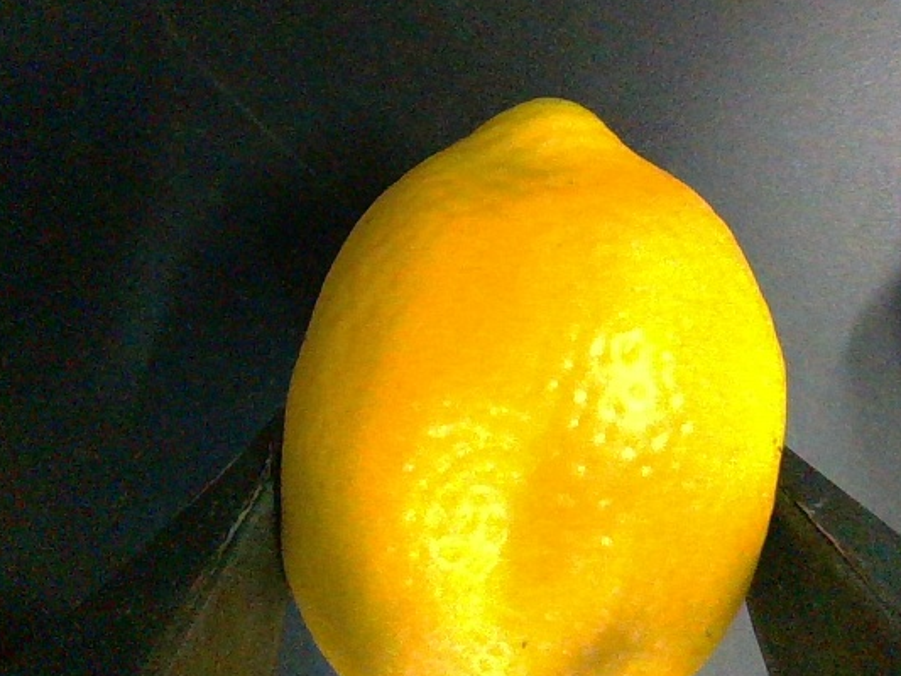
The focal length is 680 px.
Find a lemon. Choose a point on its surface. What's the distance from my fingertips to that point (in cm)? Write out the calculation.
Where the fingertips would meet: at (509, 436), depth ≈ 10.0 cm
Lemon: at (533, 414), depth ≈ 6.4 cm
Forward = object depth - fingertip depth = 6.4 - 10.0 = -3.6 cm
Right of the fingertips ≈ -0.1 cm
Down from the fingertips ≈ -1.0 cm
Distance = √(forward² + right² + down²) = √((-3.6)² + (-0.1)² + (-1.0)²) = 3.7 cm
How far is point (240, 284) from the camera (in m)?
0.140
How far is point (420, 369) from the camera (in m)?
0.065
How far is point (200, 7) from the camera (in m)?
0.133
